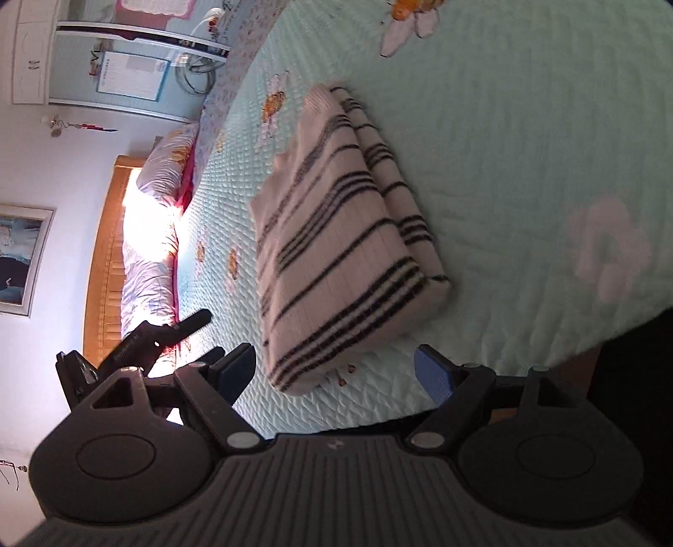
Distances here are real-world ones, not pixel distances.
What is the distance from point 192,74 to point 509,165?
2777 millimetres

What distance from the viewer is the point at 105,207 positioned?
151.2cm

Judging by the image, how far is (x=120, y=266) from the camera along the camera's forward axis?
1.423m

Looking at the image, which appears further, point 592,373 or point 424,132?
point 424,132

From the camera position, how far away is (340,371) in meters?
0.307

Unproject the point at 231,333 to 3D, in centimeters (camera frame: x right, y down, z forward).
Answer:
(-21.5, 12.2, 61.1)

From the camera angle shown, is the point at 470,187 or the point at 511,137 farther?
the point at 470,187

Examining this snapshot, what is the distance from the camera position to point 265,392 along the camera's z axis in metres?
0.450

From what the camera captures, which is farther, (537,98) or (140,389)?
(537,98)

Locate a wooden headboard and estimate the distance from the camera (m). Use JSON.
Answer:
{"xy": [103, 269], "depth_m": 1.361}

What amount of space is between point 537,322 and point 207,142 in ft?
4.711

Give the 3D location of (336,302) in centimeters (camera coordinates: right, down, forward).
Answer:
(0.0, 2.2, 23.3)

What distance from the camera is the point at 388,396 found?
0.829ft

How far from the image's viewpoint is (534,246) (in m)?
0.159

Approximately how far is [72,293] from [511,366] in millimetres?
1958

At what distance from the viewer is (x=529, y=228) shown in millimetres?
161

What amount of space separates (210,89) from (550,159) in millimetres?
2832

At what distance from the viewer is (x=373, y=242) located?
8.44 inches
